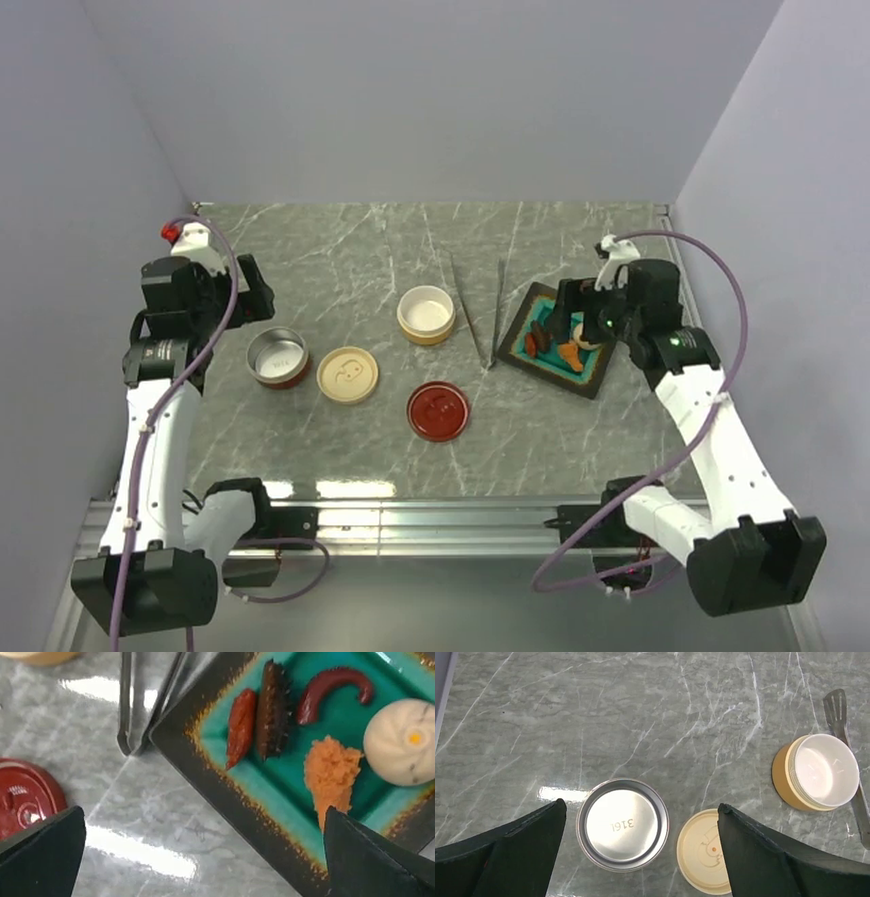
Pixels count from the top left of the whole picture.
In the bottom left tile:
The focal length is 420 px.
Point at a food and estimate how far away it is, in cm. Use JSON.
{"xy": [333, 774], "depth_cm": 28.2}
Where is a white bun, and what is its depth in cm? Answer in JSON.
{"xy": [411, 739], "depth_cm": 27.0}
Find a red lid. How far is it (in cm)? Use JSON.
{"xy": [1, 807], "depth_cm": 38.3}
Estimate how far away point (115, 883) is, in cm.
36.2
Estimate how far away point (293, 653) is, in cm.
32.4
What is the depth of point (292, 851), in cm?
31.0
